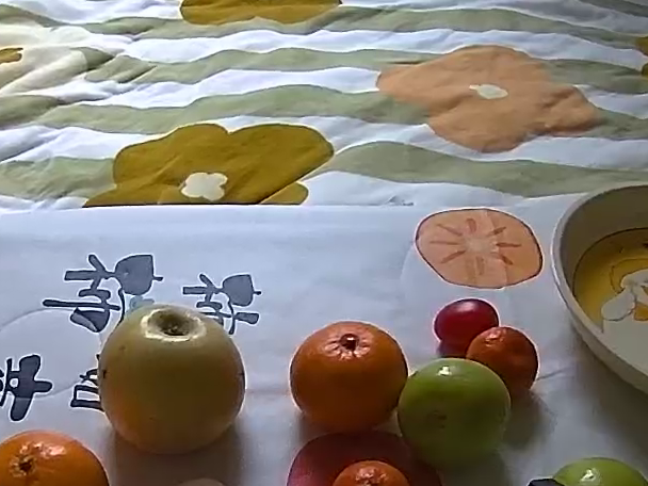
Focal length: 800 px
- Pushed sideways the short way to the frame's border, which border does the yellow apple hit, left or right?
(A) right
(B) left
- (B) left
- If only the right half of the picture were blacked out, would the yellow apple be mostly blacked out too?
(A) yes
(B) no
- (B) no
